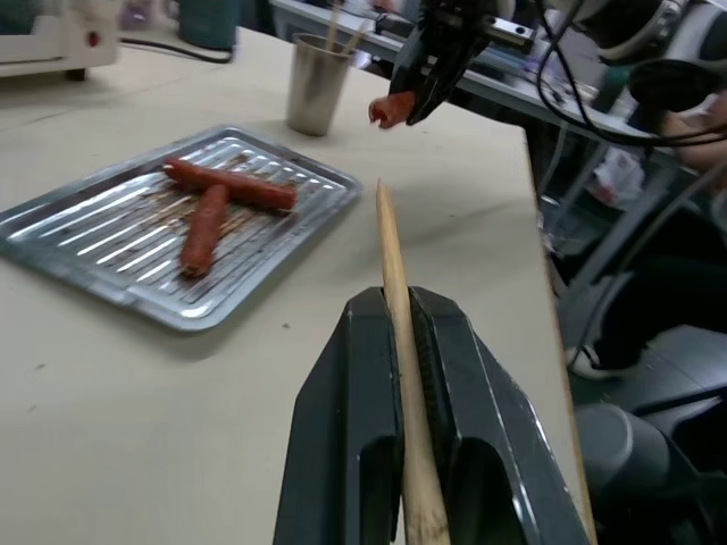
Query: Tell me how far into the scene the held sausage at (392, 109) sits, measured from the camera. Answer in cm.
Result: 31.5 cm
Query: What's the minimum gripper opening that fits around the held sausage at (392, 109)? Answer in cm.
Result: 2.1 cm
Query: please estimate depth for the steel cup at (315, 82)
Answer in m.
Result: 0.445 m
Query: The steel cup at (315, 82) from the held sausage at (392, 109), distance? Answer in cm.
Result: 16.4 cm
